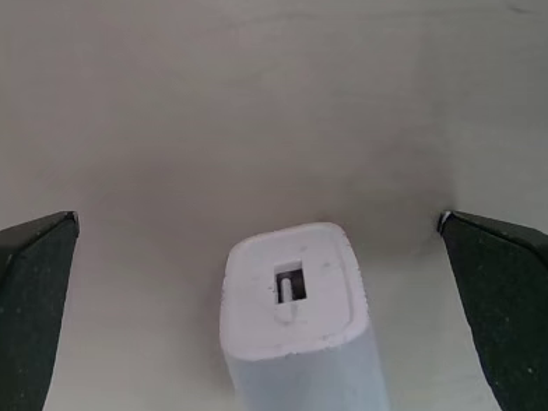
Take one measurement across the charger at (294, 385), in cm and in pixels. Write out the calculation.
True size ≈ 2.3 cm
Endpoints: (241, 397), (380, 368)
Size in pixels = √((380 − 241)² + (397 − 368)²) = 142 px
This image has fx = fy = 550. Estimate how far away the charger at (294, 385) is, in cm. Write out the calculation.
Distance = focal length × true size / size in pixels = 550 × 2.3 / 142 = 8.9 cm
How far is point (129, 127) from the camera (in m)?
0.106
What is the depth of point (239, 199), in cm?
11.0
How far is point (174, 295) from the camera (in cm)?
11.7
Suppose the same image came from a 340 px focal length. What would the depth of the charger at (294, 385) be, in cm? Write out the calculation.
Distance = focal length × true size / size in pixels = 340 × 2.3 / 142 = 5.5 cm
